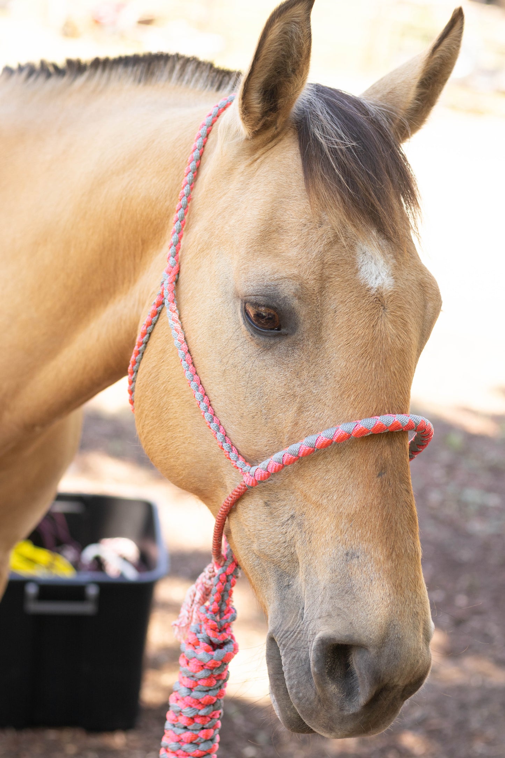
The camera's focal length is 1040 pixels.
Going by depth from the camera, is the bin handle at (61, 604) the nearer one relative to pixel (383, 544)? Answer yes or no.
No

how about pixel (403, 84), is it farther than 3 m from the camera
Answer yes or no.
No

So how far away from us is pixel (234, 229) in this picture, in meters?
About 1.20 m from the camera.

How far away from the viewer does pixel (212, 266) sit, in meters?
The camera is 1.21 m from pixel (212, 266).

